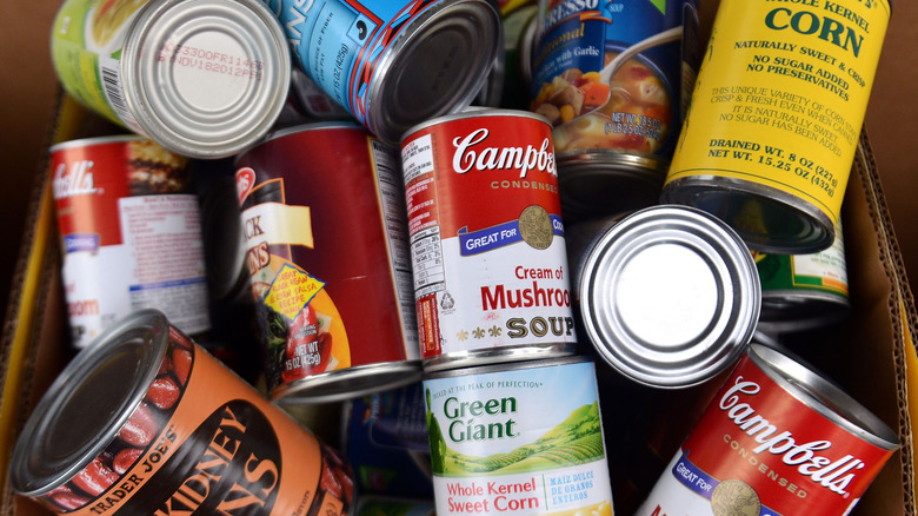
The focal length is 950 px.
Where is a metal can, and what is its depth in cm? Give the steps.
Pixel: (330, 263)
Endpoints: (311, 124), (346, 397)
Apparent size = √((346 - 311)² + (397 - 124)²) = 275 px
True size ≈ 10.6 cm
Depth = focal length · true size / apparent size = 950 · 10.6 / 275 = 36.6 cm
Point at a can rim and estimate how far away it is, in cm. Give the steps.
Pixel: (75, 389)
Endpoints: (17, 490), (160, 313)
Apparent size = √((160 - 17)² + (490 - 313)²) = 228 px
True size ≈ 8.4 cm
Depth = focal length · true size / apparent size = 950 · 8.4 / 228 = 35.0 cm
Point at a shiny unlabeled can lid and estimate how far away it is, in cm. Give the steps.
Pixel: (670, 297)
Endpoints: (592, 245), (745, 346)
Apparent size = √((745 - 592)² + (346 - 245)²) = 183 px
True size ≈ 6.7 cm
Depth = focal length · true size / apparent size = 950 · 6.7 / 183 = 34.8 cm
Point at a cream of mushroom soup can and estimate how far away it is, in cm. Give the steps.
Pixel: (486, 239)
Endpoints: (474, 110), (498, 359)
Apparent size = √((498 - 474)² + (359 - 110)²) = 250 px
True size ≈ 8.9 cm
Depth = focal length · true size / apparent size = 950 · 8.9 / 250 = 33.8 cm
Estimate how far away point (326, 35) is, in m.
0.352
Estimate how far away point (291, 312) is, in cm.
36.6
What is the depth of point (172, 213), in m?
0.402
